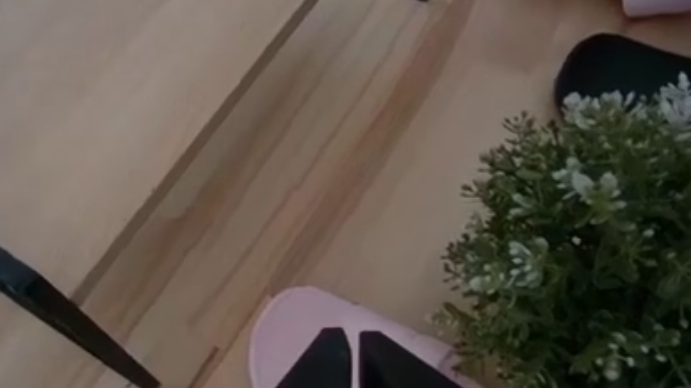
forward reach from the gripper tips to the pink slide at (x=303, y=310) (inches) ... 10.2
the pink slide at (x=303, y=310) offset from gripper (L/R) (inches) ... 0.4 to the left
